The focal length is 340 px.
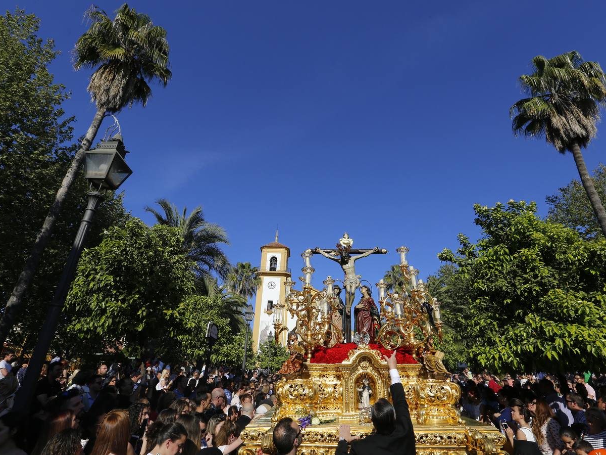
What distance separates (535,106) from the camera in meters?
16.0

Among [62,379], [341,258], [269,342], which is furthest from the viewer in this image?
[269,342]

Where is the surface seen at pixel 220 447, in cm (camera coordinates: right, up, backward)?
(-124, -333, -514)

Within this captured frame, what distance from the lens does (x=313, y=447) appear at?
5504 mm

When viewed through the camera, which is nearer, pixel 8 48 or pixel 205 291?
pixel 8 48

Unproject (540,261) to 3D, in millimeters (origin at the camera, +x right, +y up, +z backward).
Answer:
(7870, -1121, -11415)

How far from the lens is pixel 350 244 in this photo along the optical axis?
9.47 m

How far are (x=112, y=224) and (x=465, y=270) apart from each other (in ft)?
64.4

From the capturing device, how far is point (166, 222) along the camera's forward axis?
71.2 ft

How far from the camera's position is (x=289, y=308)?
7.05 meters

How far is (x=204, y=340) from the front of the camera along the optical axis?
54.4 ft

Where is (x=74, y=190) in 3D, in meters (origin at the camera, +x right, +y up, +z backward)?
(-11.80, 1.91, -17.47)

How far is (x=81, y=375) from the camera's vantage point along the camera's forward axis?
766 cm

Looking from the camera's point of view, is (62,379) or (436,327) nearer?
(436,327)

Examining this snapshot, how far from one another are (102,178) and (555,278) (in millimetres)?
13032

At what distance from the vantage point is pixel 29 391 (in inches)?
143

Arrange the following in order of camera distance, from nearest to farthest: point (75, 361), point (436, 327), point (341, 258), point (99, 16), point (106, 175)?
point (106, 175)
point (436, 327)
point (341, 258)
point (99, 16)
point (75, 361)

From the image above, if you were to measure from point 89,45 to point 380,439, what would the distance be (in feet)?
55.9

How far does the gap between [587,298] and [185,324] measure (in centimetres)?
1489

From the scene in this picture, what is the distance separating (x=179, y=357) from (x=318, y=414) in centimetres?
2712

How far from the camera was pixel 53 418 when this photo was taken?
346 cm

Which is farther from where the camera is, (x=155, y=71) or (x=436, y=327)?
(x=155, y=71)

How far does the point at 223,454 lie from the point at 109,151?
4698 mm
